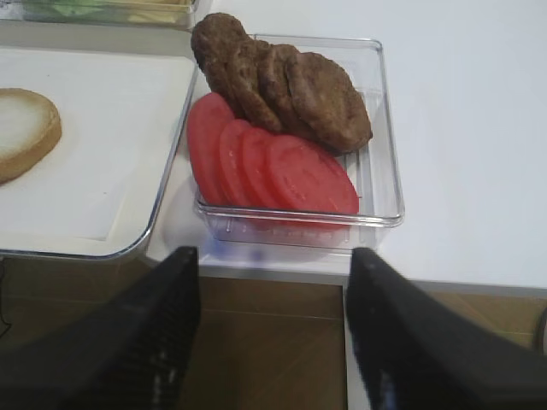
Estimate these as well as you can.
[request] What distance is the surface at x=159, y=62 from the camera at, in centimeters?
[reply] The camera is 41.9 centimeters from the surface at x=159, y=62.
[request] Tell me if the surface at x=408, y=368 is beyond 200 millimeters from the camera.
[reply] no
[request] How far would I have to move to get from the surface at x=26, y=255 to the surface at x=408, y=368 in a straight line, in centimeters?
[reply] It's about 26.3 centimeters.
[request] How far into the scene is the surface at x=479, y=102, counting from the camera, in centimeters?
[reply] 39.7 centimeters, roughly.
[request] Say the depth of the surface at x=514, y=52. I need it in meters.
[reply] The camera is 0.446 meters from the surface at x=514, y=52.
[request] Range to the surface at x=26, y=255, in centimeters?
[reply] Depth: 26.5 centimeters.
